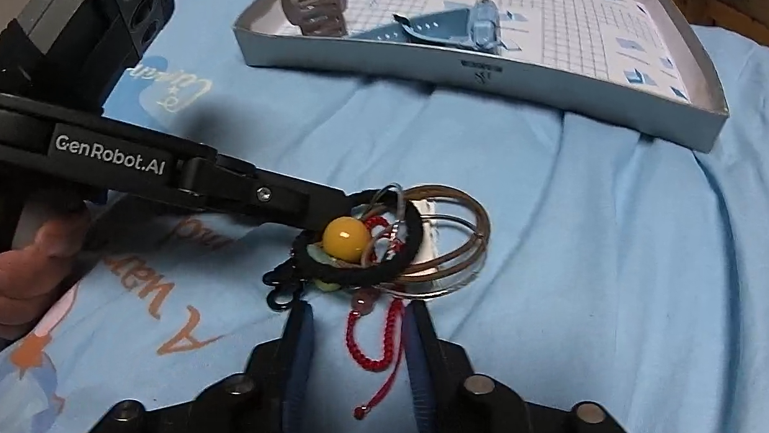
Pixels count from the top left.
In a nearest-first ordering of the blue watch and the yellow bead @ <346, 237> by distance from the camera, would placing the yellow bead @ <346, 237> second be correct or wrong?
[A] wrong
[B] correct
A

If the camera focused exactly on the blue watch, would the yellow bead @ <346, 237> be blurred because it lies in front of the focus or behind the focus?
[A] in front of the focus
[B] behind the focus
A

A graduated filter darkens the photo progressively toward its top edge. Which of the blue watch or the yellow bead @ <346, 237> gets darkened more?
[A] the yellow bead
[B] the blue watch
B

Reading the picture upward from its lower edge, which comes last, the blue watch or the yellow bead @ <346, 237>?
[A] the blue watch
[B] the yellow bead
A

